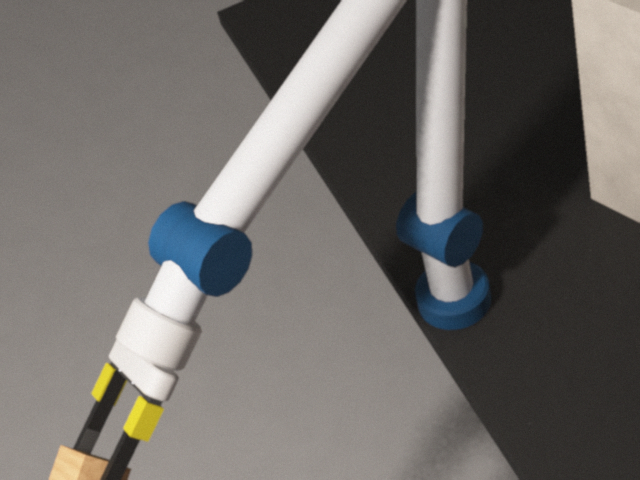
pixel (301,369) depth from viewpoint = 255 cm.
nearer to lens (pixel (636,401) / pixel (120,411)) = Pixel (636,401).
pixel (486,287) depth (from camera) = 174 cm.
range to pixel (477,123) = 199 cm.
camera range to pixel (342,320) = 261 cm.
pixel (9,229) z-depth = 297 cm.
dist pixel (120,411) to pixel (486,287) = 104 cm.
